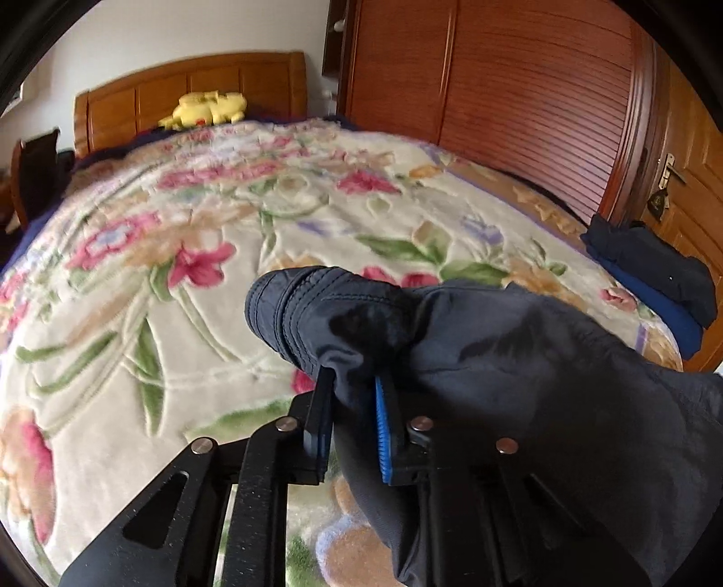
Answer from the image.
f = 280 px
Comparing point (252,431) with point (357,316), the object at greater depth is point (252,431).
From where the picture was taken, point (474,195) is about 547 mm away.
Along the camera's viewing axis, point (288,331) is 142 mm out.
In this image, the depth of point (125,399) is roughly 169 mm.
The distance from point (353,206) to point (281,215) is 127 mm.
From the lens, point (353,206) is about 467 mm away.
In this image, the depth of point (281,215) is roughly 421 mm.
